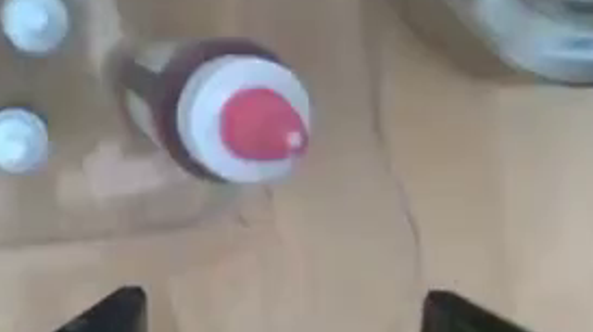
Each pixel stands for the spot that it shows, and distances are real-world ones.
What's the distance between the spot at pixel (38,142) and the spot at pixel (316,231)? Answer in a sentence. The spot at pixel (38,142) and the spot at pixel (316,231) sit about 11.8 cm from each other.
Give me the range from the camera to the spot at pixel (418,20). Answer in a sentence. The depth of the spot at pixel (418,20) is 28.1 cm.
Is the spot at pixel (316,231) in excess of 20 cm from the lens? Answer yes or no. Yes
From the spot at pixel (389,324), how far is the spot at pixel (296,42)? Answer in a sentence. The segment joining the spot at pixel (389,324) and the spot at pixel (296,42) has a length of 13.0 cm.
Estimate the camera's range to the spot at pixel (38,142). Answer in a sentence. The camera is separated from the spot at pixel (38,142) by 21.8 cm.
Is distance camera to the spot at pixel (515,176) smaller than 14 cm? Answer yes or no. No
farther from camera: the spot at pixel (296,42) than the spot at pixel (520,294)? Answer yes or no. No
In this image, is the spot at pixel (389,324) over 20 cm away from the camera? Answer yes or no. Yes
